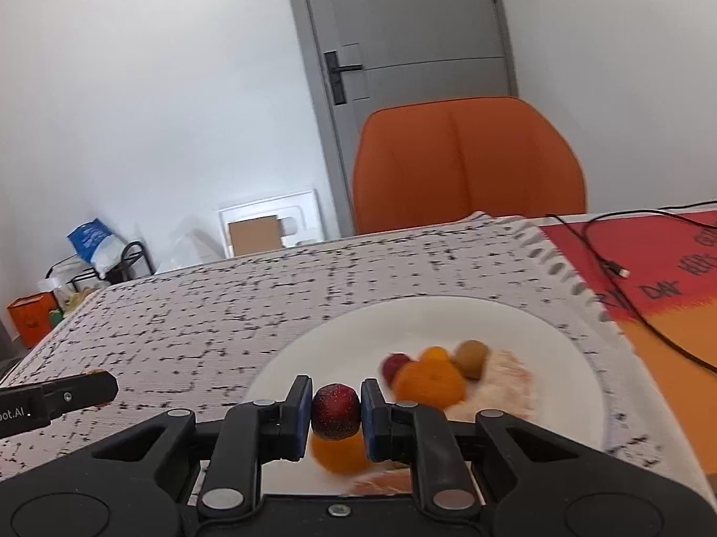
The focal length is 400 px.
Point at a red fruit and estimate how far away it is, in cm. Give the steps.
Location: (335, 408)
Edge pixels: (335, 383), (335, 440)
Size in pixels = 440 − 383 = 57 px
Physical size ≈ 1.8 cm
Depth = focal length × physical size / size in pixels = 400 × 1.8 / 57 = 12.6 cm
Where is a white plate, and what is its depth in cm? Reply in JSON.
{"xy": [344, 351], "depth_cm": 27.5}
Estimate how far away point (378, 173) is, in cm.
69.0
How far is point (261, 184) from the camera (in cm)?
170.1
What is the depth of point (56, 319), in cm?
187.0
